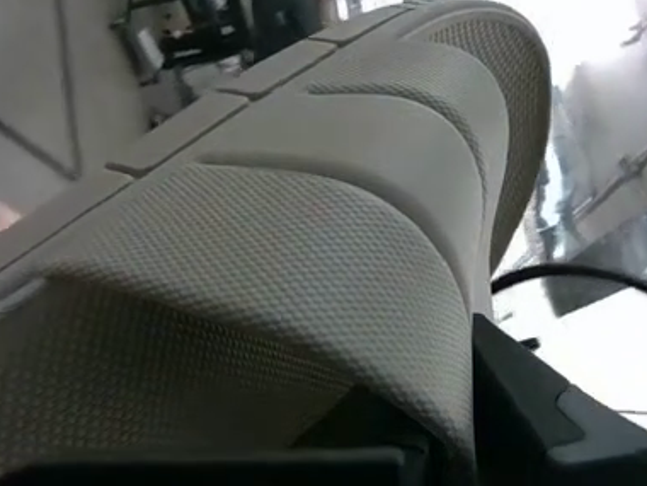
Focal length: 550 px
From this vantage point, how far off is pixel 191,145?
9.7 centimeters

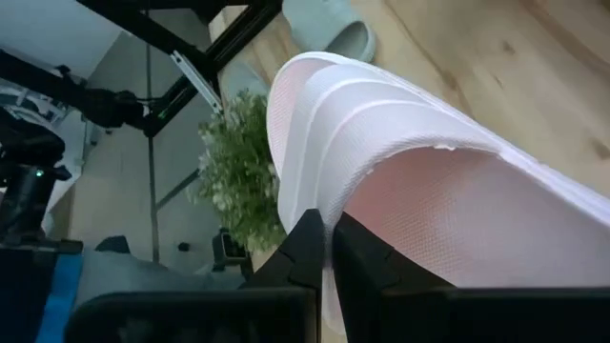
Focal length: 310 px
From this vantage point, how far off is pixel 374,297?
6.2 centimeters

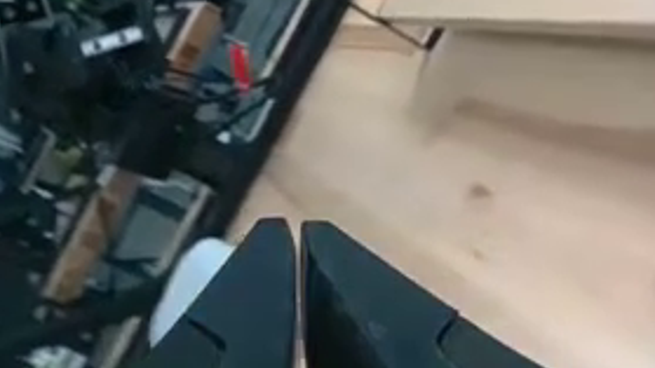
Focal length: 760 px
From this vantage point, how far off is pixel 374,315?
7.8 centimeters

